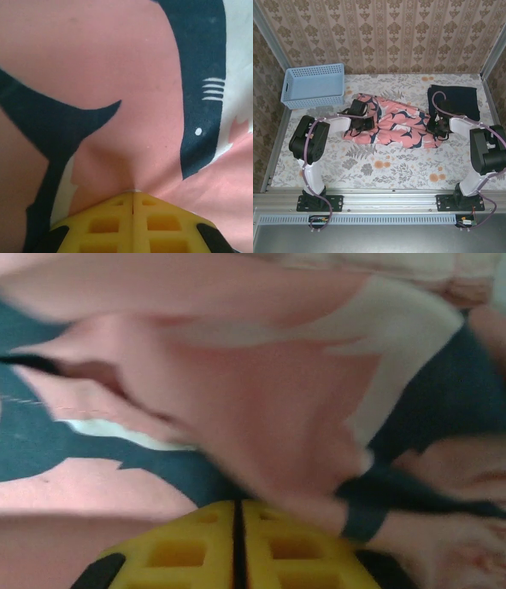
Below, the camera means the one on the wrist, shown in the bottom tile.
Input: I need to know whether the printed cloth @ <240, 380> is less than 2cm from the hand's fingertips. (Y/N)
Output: N.
